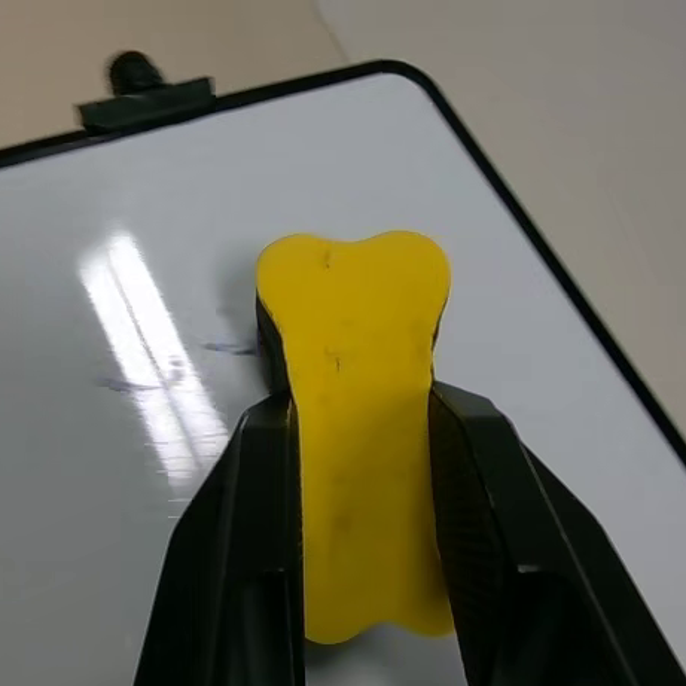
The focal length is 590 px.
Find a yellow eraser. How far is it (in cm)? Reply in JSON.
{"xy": [356, 308], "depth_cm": 10.1}
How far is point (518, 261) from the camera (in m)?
0.14
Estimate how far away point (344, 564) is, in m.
0.09
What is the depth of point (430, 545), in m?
0.09
